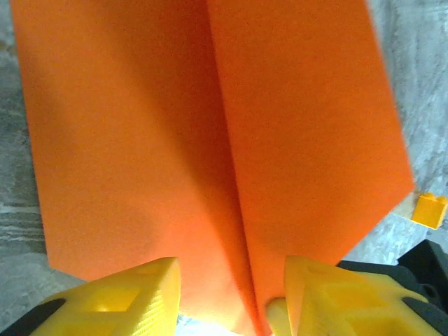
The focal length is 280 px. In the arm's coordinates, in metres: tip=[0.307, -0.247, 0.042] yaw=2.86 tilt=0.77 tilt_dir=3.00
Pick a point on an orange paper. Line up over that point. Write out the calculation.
Orange paper: pixel (127, 140)
Where the gripper would land: (190, 241)
Offset right in the image ~ -0.019 m
Offset up in the image ~ 0.045 m
Image right, in the arm's axes = (cos(yaw), sin(yaw)) = (cos(2.86), sin(2.86)) = (-0.961, 0.278)
Image up, in the arm's axes = (-sin(yaw), cos(yaw)) = (-0.278, -0.961)
Move = offset right * image right + offset up * image up = -0.019 * (-0.961, 0.278) + 0.045 * (-0.278, -0.961) = (0.006, -0.049) m
New position = tip + move = (0.307, -0.247) + (0.006, -0.049) = (0.313, -0.296) m
Distance to move = sqrt(0.006**2 + (-0.049)**2) = 0.049 m
Lined up before the move (within 0.02 m)? 0.049 >= 0.02, so no
